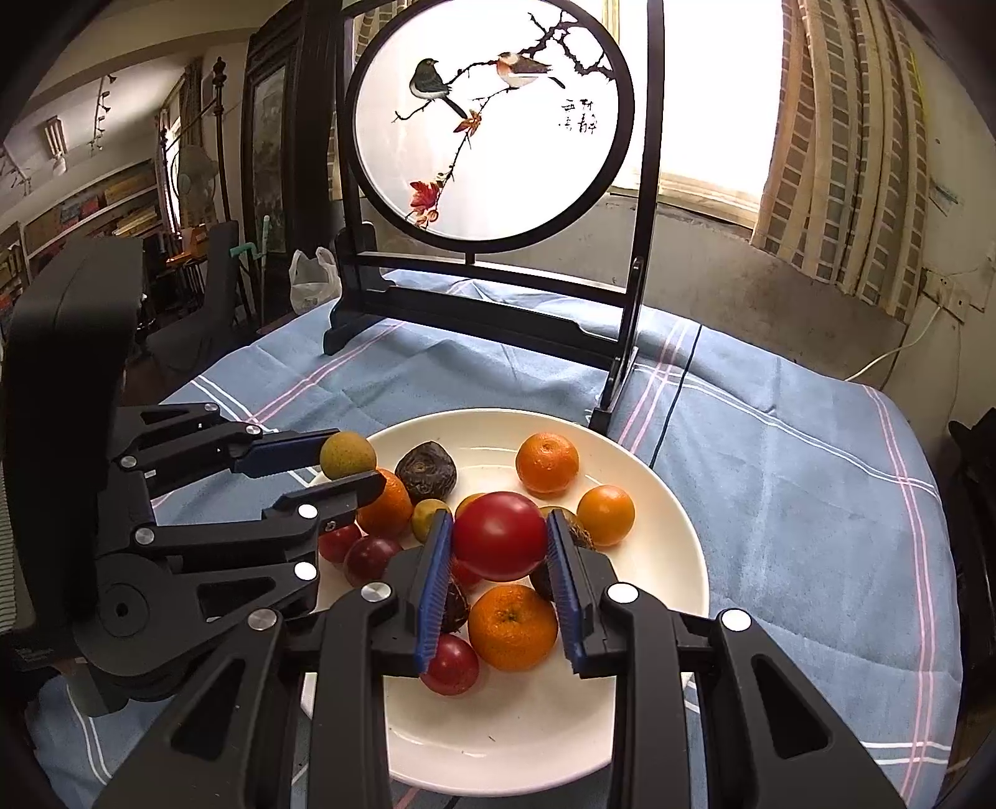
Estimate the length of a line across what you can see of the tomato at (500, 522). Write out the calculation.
Physical span ≈ 3.0 cm
Endpoints: (500, 491), (500, 582)
Span in the image = 582 - 491 = 91 px
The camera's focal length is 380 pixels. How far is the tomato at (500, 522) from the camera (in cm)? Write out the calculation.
Distance = focal length * physical span / span in the image = 380 * 3.0 / 91 = 12.5 cm
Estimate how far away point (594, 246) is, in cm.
95.1
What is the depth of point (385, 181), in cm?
33.9
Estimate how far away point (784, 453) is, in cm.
30.4
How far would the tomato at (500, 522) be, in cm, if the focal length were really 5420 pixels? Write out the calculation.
Distance = focal length * physical span / span in the image = 5420 * 3.0 / 91 = 178.7 cm
